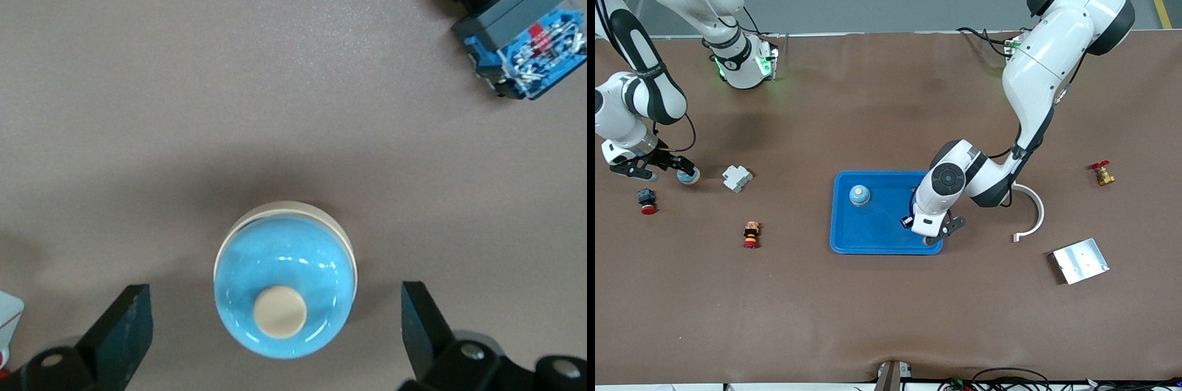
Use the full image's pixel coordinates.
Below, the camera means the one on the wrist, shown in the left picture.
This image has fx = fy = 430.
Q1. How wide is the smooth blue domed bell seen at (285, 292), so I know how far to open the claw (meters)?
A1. Roughly 0.058 meters.

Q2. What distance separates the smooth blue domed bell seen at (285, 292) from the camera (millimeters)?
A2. Somewhere near 157 millimeters.

